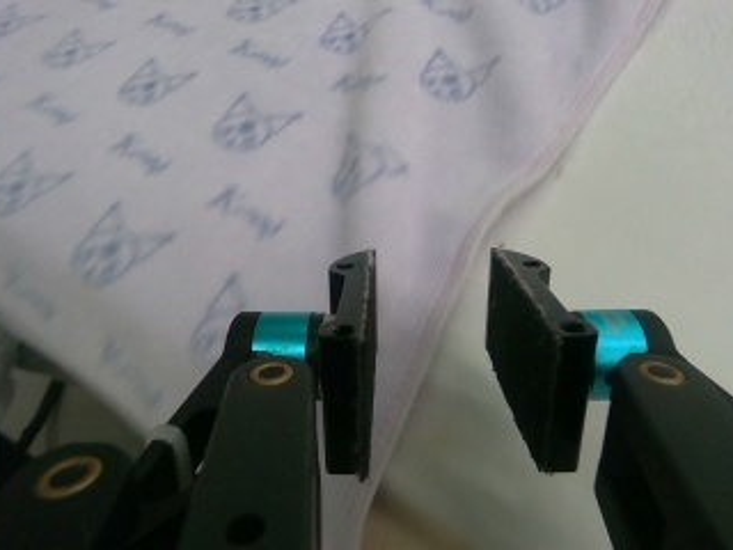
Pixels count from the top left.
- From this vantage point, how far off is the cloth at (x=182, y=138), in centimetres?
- 17.1 centimetres, roughly.
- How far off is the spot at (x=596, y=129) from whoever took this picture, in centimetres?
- It's 15.4 centimetres away.
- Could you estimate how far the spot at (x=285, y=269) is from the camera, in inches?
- Depth: 4.9 inches.
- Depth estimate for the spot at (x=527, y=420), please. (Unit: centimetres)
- I'd estimate 7.7 centimetres.
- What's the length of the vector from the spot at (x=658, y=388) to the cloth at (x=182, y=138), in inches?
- It's about 6.3 inches.
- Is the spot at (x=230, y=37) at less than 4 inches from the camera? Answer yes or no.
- no
